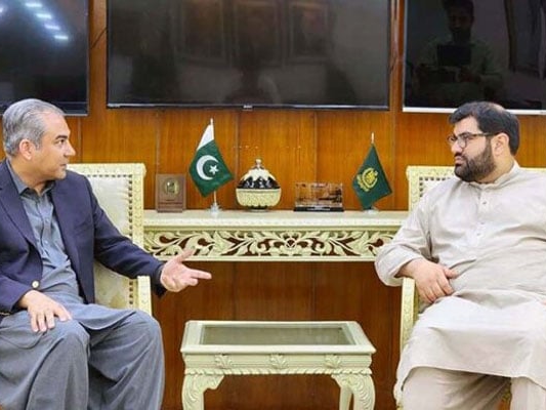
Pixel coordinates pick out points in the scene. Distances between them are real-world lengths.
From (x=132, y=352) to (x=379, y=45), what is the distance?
1.66 meters

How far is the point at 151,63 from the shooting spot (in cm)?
344

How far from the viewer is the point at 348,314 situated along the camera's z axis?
367 centimetres

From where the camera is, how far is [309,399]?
3.69 meters

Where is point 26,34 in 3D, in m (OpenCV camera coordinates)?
(-0.97, -0.67, 3.38)

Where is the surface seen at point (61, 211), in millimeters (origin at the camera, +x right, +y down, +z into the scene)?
(-681, 22, 2766)

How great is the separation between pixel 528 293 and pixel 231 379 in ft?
4.77

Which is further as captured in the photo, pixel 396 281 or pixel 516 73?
pixel 516 73

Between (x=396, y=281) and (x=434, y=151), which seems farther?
(x=434, y=151)

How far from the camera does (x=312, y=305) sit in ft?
12.0

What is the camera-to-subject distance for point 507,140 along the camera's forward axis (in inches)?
114

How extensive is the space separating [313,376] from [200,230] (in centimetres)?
93

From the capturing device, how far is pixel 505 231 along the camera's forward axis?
2815 millimetres

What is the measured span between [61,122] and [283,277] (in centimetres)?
131

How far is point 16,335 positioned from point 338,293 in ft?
5.16

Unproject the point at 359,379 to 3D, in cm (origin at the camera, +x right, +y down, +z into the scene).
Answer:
(28, 57, 277)

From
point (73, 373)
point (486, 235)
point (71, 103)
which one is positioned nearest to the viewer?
point (73, 373)

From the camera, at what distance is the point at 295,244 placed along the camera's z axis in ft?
10.6

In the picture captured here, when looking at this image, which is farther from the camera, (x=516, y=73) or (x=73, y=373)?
(x=516, y=73)

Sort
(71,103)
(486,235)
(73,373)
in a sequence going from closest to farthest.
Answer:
(73,373) → (486,235) → (71,103)

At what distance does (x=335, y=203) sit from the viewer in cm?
346

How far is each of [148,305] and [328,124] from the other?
119 cm

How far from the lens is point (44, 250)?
8.83 feet
